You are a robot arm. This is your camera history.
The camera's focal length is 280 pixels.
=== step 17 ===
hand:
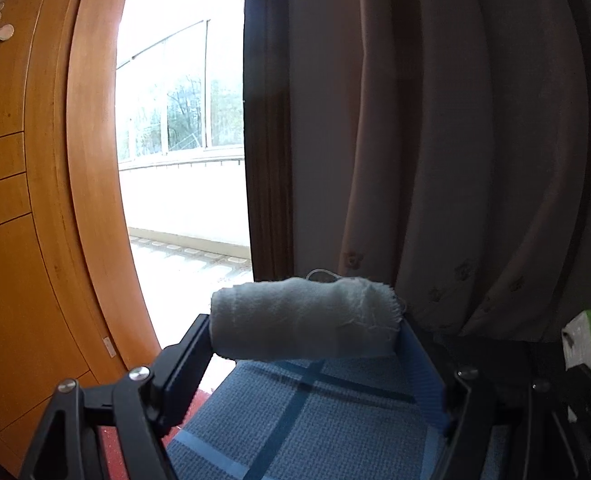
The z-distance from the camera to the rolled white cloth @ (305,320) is 4 inches.
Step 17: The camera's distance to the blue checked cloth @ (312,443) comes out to 6 inches.
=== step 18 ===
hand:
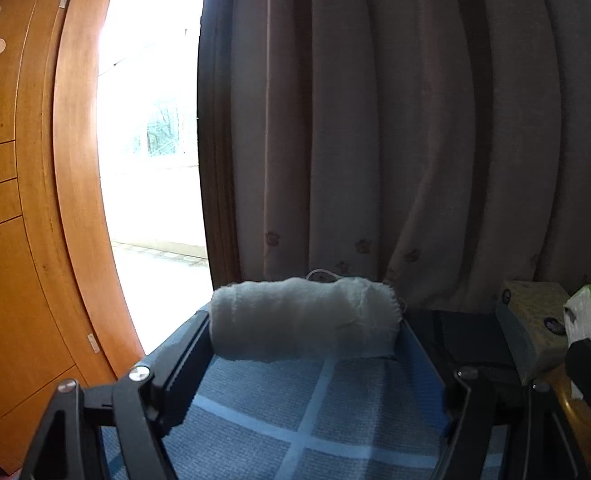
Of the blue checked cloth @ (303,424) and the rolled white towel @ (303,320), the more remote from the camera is the blue checked cloth.
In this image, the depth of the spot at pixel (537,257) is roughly 9 inches.
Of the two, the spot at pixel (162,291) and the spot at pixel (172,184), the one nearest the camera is the spot at pixel (162,291).
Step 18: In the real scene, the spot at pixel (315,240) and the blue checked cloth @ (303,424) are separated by 8 inches, point to point.
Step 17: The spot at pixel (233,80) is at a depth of 83 inches.
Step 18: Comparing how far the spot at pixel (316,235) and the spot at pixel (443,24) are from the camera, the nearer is the spot at pixel (443,24).
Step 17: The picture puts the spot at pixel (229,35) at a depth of 77 inches.
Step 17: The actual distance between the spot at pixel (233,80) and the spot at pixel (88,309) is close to 84 inches.
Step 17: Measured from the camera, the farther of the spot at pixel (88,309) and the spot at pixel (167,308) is the spot at pixel (167,308).
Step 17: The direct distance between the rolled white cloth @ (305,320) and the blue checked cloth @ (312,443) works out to 5 inches.
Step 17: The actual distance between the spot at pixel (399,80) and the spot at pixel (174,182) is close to 110 inches.
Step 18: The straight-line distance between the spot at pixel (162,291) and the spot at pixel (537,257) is 84 inches.
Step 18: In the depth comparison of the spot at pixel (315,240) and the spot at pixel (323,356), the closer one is the spot at pixel (323,356).
